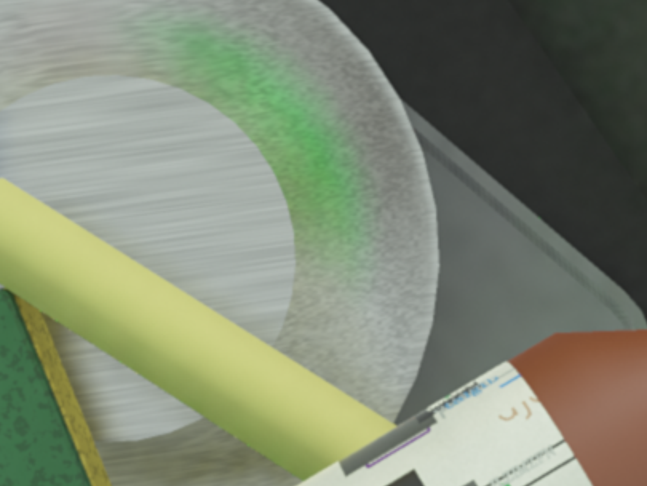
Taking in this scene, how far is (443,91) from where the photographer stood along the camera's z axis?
1.866 feet

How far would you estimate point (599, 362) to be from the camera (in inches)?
14.12

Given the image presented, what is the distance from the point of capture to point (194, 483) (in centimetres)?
51.6

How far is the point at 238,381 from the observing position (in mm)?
440

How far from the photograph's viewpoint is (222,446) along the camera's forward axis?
1.705ft

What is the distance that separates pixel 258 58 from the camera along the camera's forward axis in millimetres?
525

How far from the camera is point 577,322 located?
539mm

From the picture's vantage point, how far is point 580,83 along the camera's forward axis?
55.7 cm
